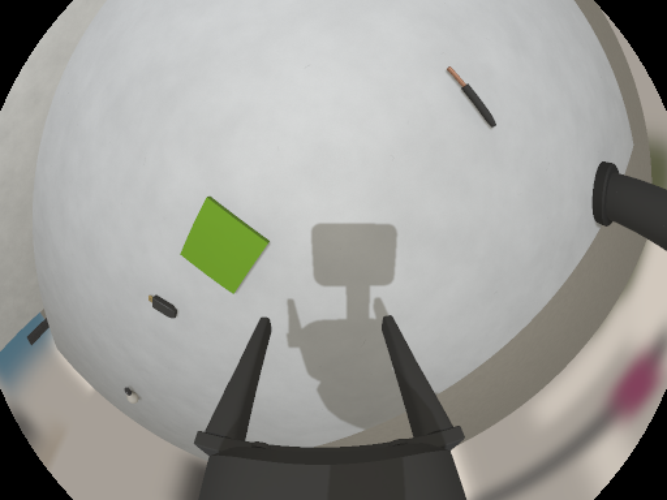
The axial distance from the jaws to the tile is 5.4 cm.
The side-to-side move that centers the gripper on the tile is 7.5 cm to the left.
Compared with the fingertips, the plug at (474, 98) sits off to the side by 10.7 cm to the right.
